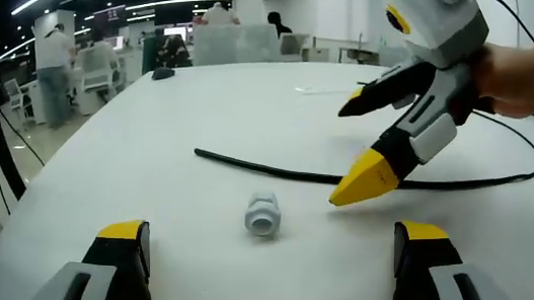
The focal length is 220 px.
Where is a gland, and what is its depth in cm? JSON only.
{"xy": [262, 214], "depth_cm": 13.0}
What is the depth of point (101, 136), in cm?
26.2
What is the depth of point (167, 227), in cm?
13.2
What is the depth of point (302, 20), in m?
4.794
